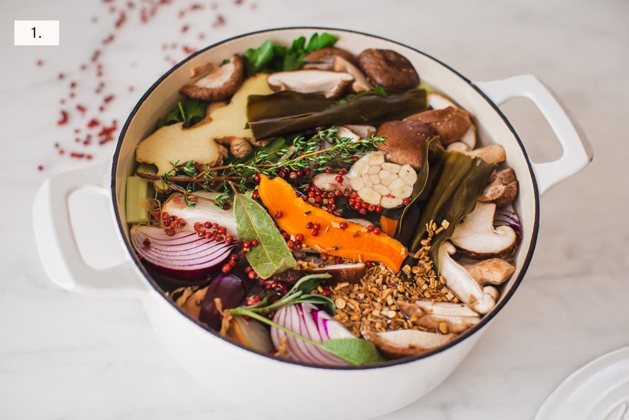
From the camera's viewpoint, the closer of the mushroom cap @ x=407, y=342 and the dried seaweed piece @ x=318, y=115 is the mushroom cap.
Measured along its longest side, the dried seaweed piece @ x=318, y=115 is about 11.5cm.
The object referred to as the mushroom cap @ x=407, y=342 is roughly 4.9cm long.
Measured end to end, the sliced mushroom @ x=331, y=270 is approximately 5.6cm.
